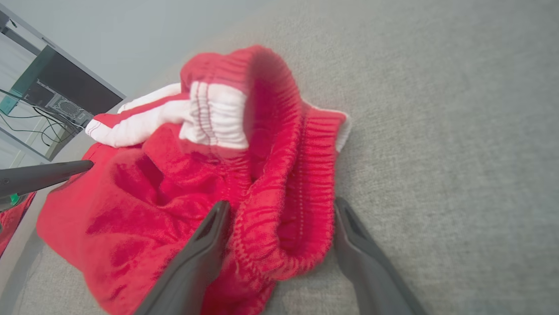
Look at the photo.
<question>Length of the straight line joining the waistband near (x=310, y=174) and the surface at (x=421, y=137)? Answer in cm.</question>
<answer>4.5 centimeters</answer>
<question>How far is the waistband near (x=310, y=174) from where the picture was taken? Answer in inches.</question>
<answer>3.9 inches</answer>
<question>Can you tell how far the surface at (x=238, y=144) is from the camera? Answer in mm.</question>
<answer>95 millimeters</answer>
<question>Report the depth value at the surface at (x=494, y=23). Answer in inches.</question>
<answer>4.3 inches</answer>
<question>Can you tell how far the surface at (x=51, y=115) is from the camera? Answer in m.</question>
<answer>1.348 meters</answer>
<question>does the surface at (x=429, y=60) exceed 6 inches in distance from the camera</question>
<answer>no</answer>
